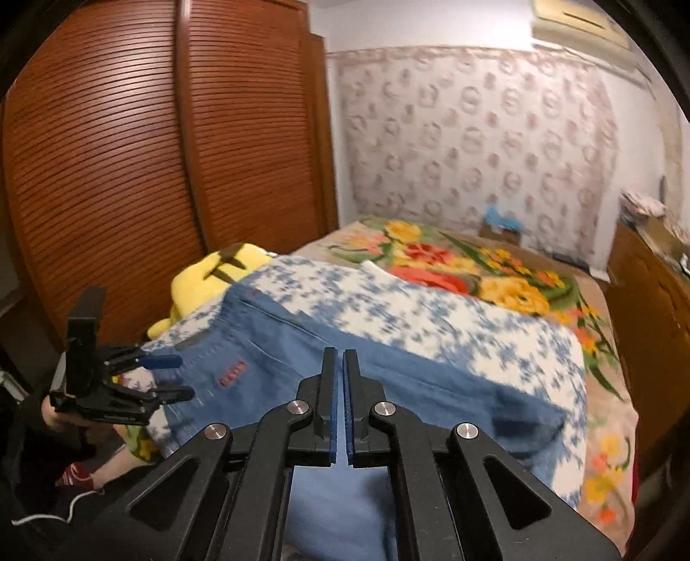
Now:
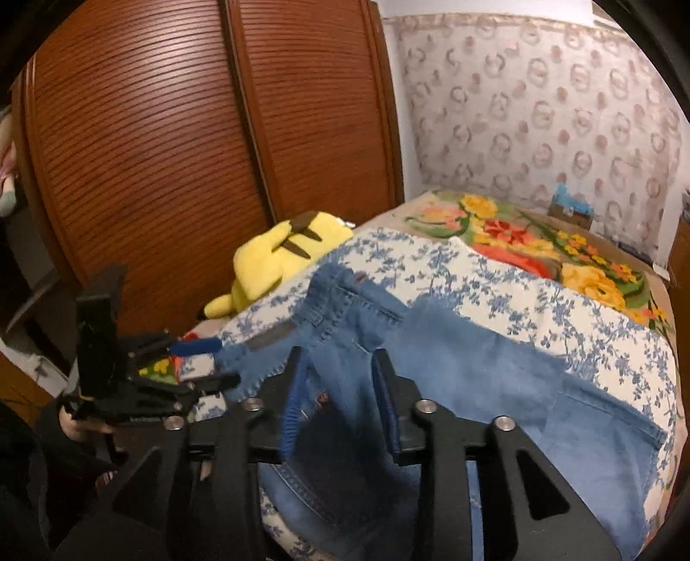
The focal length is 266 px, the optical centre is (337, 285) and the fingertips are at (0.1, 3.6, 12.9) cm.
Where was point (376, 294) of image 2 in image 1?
[269, 305]
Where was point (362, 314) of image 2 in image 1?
[254, 318]
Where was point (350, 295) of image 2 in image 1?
[247, 306]
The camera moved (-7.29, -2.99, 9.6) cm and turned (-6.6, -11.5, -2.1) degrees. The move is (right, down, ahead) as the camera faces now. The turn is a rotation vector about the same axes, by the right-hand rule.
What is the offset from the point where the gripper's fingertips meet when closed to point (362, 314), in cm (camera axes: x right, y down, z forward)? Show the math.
Match in image 1: (254, 318)
Lens distortion: too large to triangulate
Depth by eye: about 29.7 cm
Right of the camera = (x - centre x) * depth / focal length = (362 - 337) * 29.7 / 266 = 2.8 cm
Down from the camera = (y - centre y) * depth / focal length = (314 - 285) * 29.7 / 266 = 3.2 cm
From the fingertips = (right, down, depth) - fingertips = (2.8, 3.2, 29.7) - (0.1, 3.6, 12.9) = (2.7, -0.4, 16.8) cm
Would closing now pinch that exact spot? no
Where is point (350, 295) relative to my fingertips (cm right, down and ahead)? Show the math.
Match in image 1: (247, 306)
Lens distortion: too large to triangulate
Depth by eye: about 31.5 cm
Right of the camera = (x - centre x) * depth / focal length = (350 - 337) * 31.5 / 266 = 1.5 cm
Down from the camera = (y - centre y) * depth / focal length = (295 - 285) * 31.5 / 266 = 1.2 cm
From the fingertips = (right, down, depth) - fingertips = (1.5, 1.2, 31.5) - (0.1, 3.6, 12.9) = (1.4, -2.4, 18.6) cm
Would closing now pinch that exact spot? no
